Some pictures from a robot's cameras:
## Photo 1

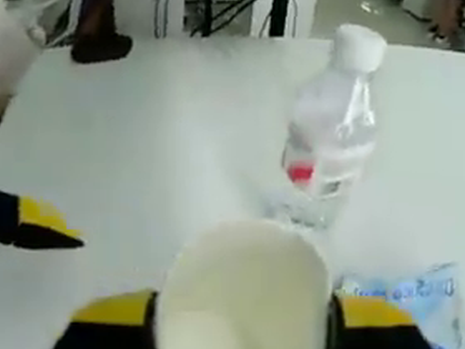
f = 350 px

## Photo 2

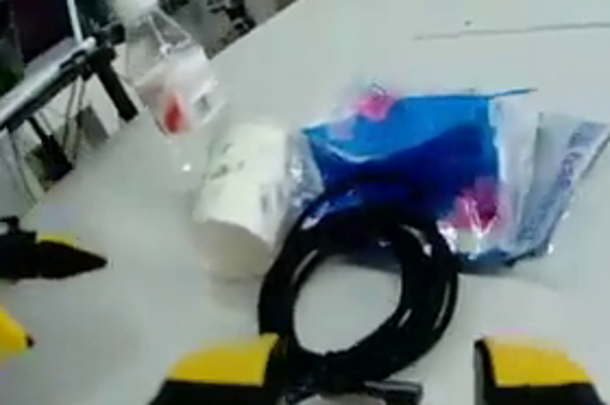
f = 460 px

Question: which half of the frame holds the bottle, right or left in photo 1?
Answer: right

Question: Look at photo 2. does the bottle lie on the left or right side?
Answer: left

